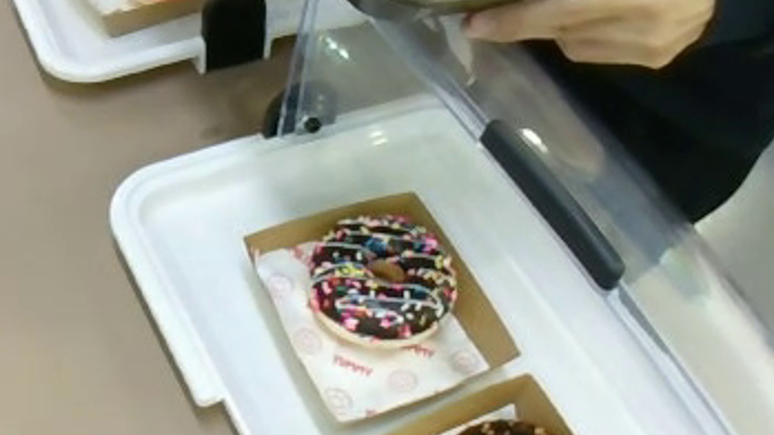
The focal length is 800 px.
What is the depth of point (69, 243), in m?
0.529
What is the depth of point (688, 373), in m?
0.298
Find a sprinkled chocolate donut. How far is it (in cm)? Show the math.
Location: (382, 271)
Endpoints: (311, 280), (455, 280)
Apparent span = 455 - 311 = 144 px
Physical span ≈ 9.1 cm
Distance from the camera = focal length * physical span / apparent span = 800 * 9.1 / 144 = 50.6 cm
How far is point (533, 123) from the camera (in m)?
0.375
